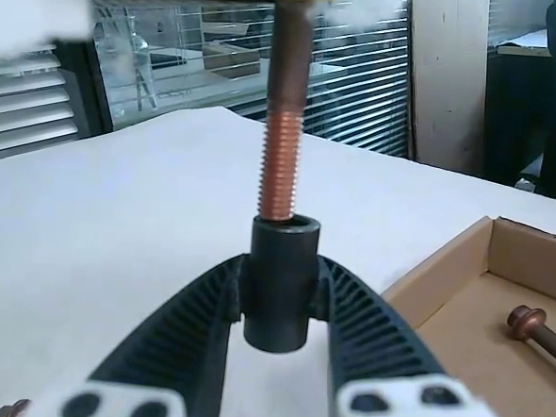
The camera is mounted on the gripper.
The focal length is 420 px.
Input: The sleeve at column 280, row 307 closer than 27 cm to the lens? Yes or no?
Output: yes
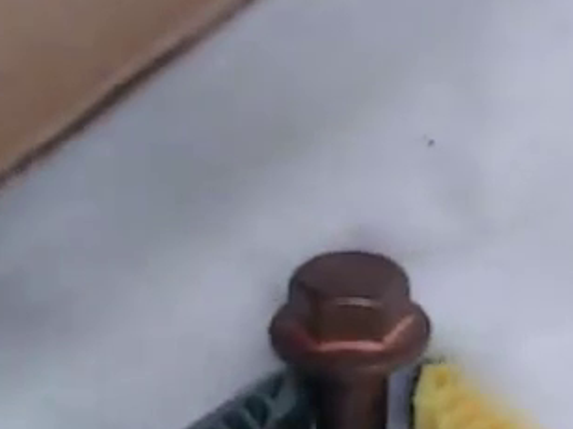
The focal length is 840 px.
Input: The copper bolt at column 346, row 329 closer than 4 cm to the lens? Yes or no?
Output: no
